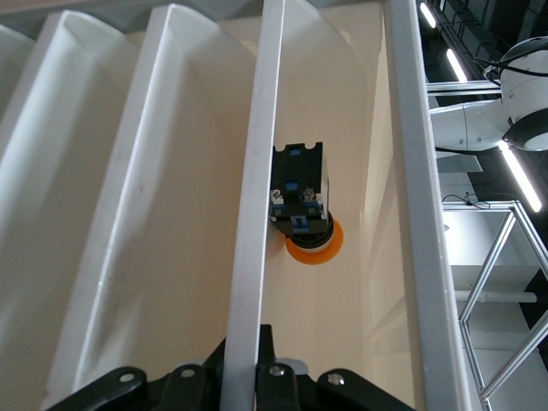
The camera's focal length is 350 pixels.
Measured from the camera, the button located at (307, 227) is 19.3cm away.
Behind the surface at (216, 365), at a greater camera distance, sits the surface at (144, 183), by 5.5cm.
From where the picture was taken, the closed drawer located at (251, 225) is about 13.9cm away.
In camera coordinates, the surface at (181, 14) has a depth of 20.9cm.
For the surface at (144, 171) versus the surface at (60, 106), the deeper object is the surface at (60, 106).
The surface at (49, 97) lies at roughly 20.3cm from the camera.
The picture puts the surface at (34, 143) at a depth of 19.3cm.
